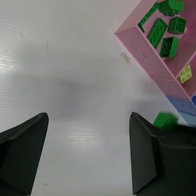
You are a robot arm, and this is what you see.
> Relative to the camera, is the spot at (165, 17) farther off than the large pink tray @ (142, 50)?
Yes.
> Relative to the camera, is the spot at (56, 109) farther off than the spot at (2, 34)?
Yes.
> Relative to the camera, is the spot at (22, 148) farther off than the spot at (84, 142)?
No.
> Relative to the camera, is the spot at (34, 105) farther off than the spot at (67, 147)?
No.
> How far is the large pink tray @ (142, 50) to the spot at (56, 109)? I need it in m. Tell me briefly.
Straight line: 0.213 m.
